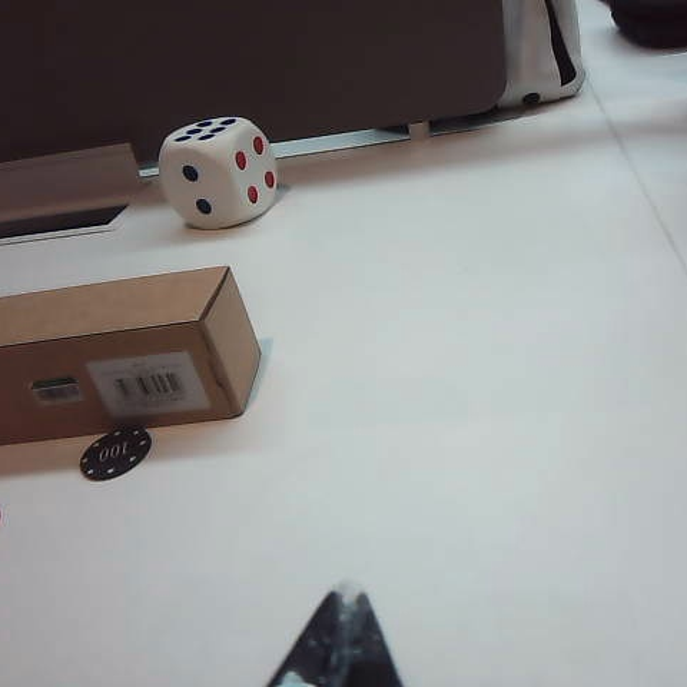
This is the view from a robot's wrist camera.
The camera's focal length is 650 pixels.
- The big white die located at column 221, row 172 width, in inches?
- 4.3 inches
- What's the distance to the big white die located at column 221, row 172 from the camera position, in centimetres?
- 58.4 centimetres
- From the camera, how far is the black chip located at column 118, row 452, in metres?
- 0.367 metres
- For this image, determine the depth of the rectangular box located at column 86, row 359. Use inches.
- 14.1 inches
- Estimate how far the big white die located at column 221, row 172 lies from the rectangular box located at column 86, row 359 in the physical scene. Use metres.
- 0.278 metres
